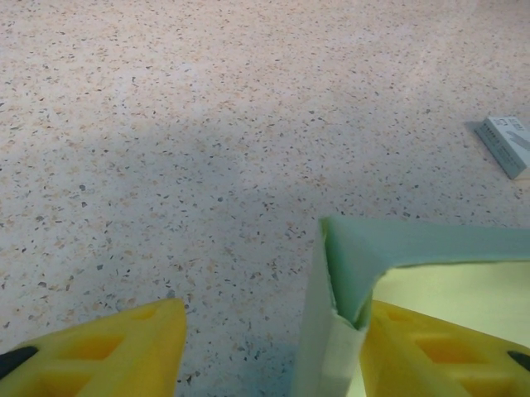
Please say if the paper box at pixel column 459, row 275 is on the left or right of the tool.
right
What's the distance from the claw tips to the small white-and-grey box at pixel column 505, row 136? (Unit: centimeters) Leave out the unit.
26.0
If the hand keeps moving straight where it points, how far until the fingertips are level with the paper box at pixel column 459, row 275? (Unit: centimeters) Leave out the unit.
1.5
In the gripper's own coordinates, how far up or down is the paper box at pixel column 459, row 275 from its approach axis? (Unit: centimeters) Leave out the unit. Positive means up.
+0.3
